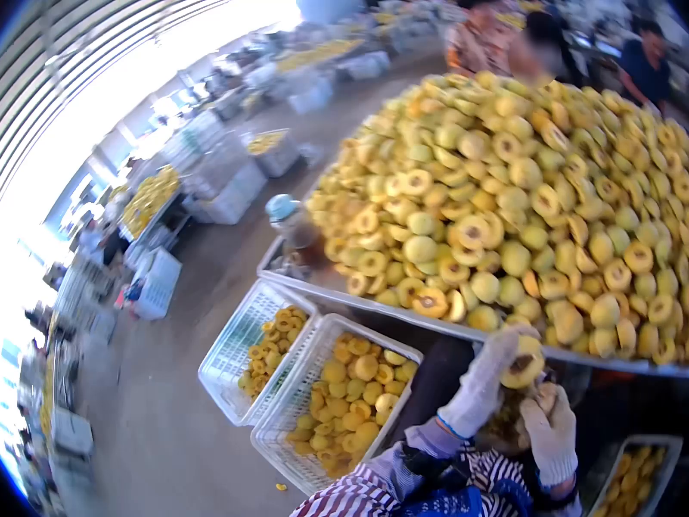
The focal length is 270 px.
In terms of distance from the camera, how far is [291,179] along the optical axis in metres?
2.086

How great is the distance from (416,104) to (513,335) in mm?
669

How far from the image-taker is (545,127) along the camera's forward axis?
1.346ft

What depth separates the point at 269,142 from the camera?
2.052 metres

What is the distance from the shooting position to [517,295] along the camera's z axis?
18.63 inches

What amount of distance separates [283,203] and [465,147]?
0.471 metres

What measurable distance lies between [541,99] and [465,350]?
0.628 m

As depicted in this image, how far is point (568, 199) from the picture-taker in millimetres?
407

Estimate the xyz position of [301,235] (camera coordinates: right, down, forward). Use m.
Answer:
(-0.116, -0.062, 0.703)

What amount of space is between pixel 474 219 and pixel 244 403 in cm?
103.8

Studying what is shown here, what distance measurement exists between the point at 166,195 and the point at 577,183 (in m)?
2.557

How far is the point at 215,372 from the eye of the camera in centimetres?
95.4

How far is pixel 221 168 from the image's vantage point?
1.856 m

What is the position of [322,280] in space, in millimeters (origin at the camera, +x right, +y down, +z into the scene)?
(-65, 65, 792)

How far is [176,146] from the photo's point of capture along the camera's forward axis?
177.7cm

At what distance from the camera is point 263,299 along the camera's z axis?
1.105m

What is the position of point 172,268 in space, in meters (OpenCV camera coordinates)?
(-1.379, 0.087, 1.802)
